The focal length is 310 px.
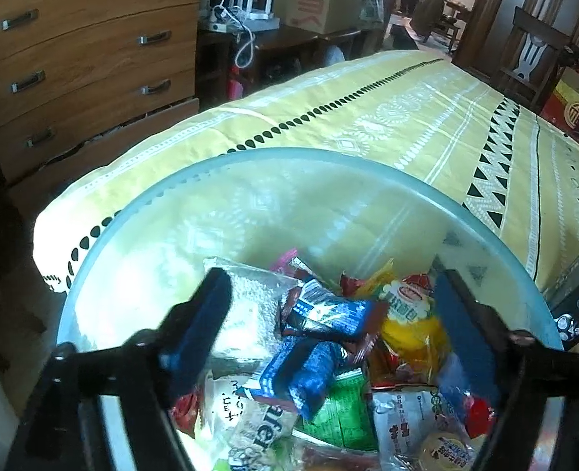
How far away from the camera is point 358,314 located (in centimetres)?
20.9

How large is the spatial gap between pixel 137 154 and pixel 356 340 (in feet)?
1.219

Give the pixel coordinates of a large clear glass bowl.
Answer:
[313,163]

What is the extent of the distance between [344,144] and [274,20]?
3.547 feet

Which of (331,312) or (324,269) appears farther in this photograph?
(324,269)

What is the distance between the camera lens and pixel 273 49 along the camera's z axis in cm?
110.4

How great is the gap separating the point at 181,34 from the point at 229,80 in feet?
1.317

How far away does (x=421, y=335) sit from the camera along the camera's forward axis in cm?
21.7

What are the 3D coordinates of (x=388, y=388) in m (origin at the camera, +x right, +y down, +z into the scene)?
(0.070, 0.117, 0.204)

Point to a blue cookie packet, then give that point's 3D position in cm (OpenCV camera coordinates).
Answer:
(306, 373), at (0.8, 8.7, 18.1)

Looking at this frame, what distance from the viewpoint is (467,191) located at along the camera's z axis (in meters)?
0.470

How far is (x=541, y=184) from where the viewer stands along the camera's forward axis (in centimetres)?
55.6

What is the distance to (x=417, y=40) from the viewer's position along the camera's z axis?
3120 millimetres

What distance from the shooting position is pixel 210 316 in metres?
0.098

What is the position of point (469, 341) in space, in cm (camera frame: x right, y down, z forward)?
(5.0, 3.2, 7.5)

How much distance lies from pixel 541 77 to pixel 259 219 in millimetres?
2005

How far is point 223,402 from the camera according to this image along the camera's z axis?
0.651 feet

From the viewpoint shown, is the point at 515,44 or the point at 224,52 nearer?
the point at 224,52

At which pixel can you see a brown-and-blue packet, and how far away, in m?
(333, 315), 0.216 m
